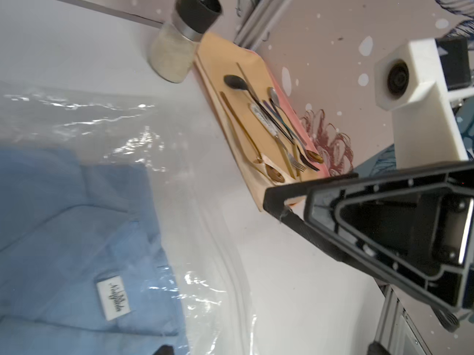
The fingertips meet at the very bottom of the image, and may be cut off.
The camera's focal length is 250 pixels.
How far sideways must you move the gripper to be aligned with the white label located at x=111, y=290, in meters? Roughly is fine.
Left 0.15 meters
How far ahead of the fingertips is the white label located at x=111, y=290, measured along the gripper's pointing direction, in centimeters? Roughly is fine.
11 centimeters
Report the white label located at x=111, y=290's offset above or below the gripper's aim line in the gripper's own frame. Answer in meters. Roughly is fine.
Down 0.08 meters
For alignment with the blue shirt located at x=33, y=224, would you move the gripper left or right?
Left
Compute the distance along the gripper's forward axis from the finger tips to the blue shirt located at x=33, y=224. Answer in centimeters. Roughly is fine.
12 centimeters
